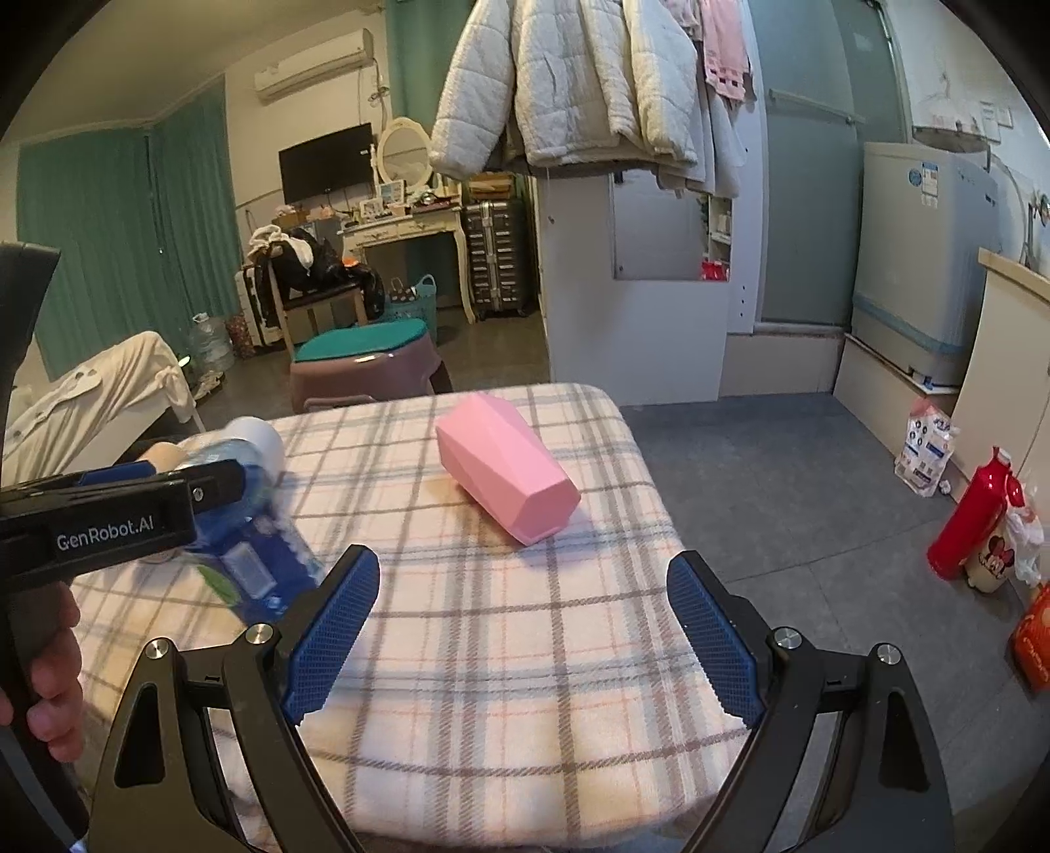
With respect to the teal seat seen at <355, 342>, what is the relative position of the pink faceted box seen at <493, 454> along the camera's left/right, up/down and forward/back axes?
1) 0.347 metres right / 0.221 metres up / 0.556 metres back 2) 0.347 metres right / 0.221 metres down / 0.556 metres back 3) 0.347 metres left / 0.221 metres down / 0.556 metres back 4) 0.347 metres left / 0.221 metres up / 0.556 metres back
2)
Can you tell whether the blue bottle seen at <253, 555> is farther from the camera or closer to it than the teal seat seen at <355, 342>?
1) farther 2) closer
2)
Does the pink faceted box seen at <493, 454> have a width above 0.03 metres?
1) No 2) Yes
2)
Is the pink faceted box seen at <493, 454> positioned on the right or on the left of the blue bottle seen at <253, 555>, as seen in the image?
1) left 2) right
2)
